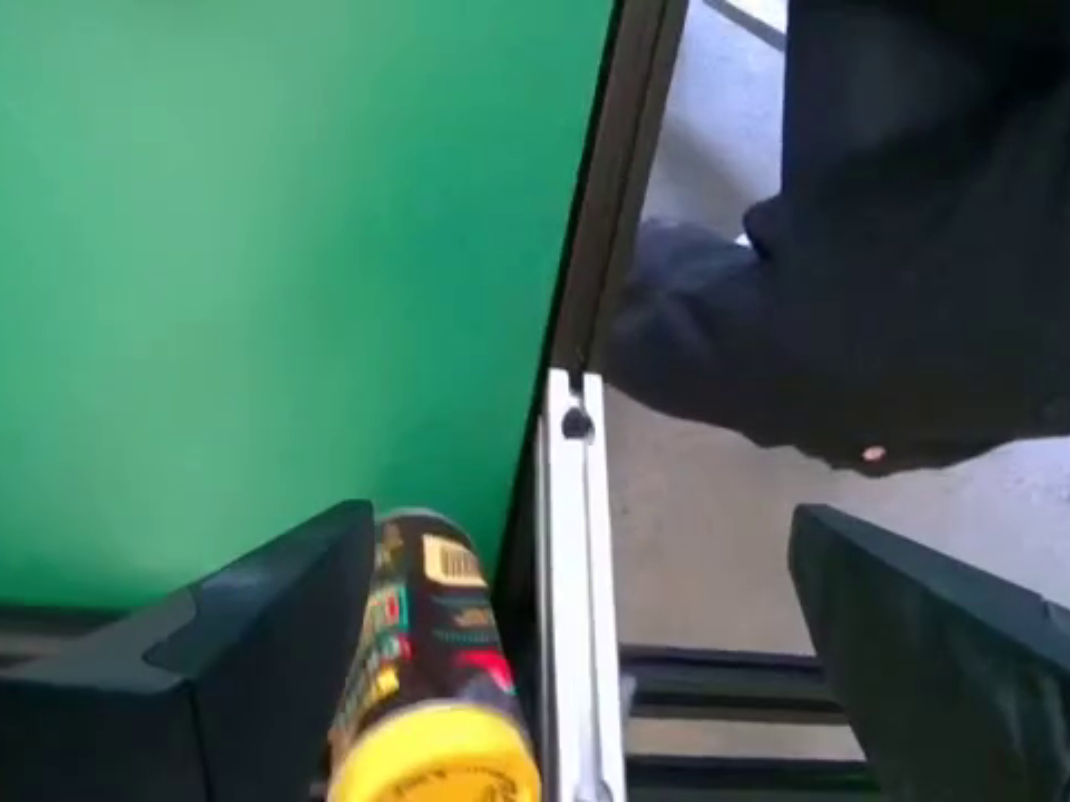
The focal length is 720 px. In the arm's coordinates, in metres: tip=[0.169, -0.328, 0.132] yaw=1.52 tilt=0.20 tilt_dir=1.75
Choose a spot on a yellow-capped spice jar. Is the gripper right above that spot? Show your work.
Yellow-capped spice jar: pixel (422, 691)
Where the gripper would land: (448, 344)
Gap right in the image ~ -0.019 m
Gap up in the image ~ -0.064 m
Image right, in the arm's axes = (cos(yaw), sin(yaw)) = (cos(1.52), sin(1.52)) = (0.051, 0.999)
Image up, in the arm's axes = (-sin(yaw), cos(yaw)) = (-0.999, 0.051)
Move = gap right * image right + gap up * image up = -0.019 * (0.051, 0.999) + (-0.064) * (-0.999, 0.051) = (0.063, -0.022) m
Target = tip + move = (0.169, -0.328) + (0.063, -0.022) = (0.232, -0.350) m
Distance to move = sqrt(0.063**2 + (-0.022)**2) = 0.067 m
Lined up (within 0.02 m)? 0.067 >= 0.02, so no
